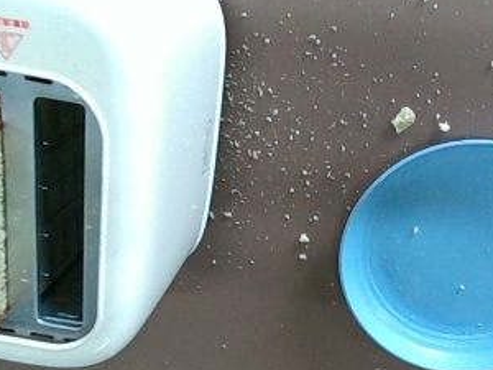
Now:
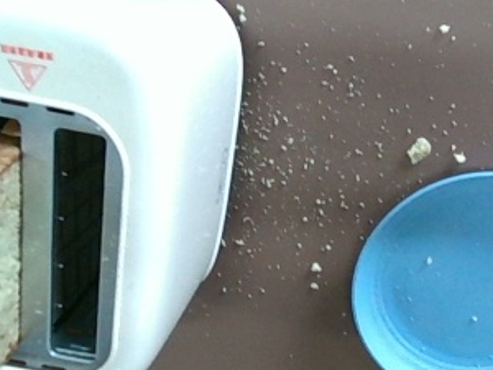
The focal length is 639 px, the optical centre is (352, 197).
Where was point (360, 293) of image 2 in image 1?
[348, 263]
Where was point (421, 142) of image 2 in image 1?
[405, 111]
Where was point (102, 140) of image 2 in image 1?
[81, 109]
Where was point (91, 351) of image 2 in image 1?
[78, 318]
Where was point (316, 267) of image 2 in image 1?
[304, 237]
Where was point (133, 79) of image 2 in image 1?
[109, 47]
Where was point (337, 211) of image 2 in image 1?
[324, 181]
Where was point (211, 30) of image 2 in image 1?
[191, 0]
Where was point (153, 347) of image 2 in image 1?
[139, 315]
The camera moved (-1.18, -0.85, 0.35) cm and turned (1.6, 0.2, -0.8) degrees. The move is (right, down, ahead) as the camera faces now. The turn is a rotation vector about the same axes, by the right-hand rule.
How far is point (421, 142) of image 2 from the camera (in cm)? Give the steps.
Match in image 1: (405, 111)
Lens distortion: small
Corrected for the turn = (405, 111) rotated by (-1.6, -0.2, 0.8) degrees = (404, 130)
Parallax in x = 404 - 421 = -17 px
Pixels from centre = 404 - 352 = 52 px
Depth = (focal length · move right - pixels from centre · move ahead) / parallax = (639 · (-1.18) - 52 · 0.35) / (-17) = (-754.02 - 18.2) / (-17) = -772.22 / (-17) = 45.4 cm
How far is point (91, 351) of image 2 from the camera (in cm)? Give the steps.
Match in image 1: (78, 318)
Lens distortion: small
Corrected for the turn = (78, 318) rotated by (-1.6, -0.2, 0.8) degrees = (72, 333)
Parallax in x = 72 - 91 = -19 px
Pixels from centre = 72 - 352 = -280 px
Depth = (focal length · move right - pixels from centre · move ahead) / parallax = (639 · (-1.18) - (-280) · 0.35) / (-19) = (-754.02 - (-98)) / (-19) = -656.02 / (-19) = 34.5 cm
